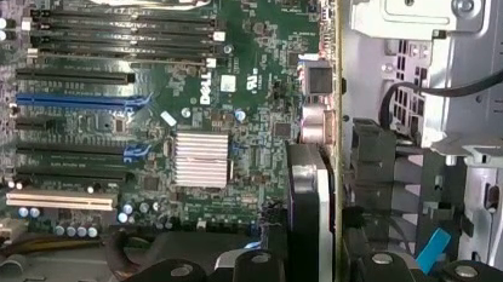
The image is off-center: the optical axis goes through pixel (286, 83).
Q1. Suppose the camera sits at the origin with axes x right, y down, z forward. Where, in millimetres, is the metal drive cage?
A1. (102, -41, 304)

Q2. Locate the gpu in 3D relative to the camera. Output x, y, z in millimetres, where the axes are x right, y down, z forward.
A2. (8, 27, 139)

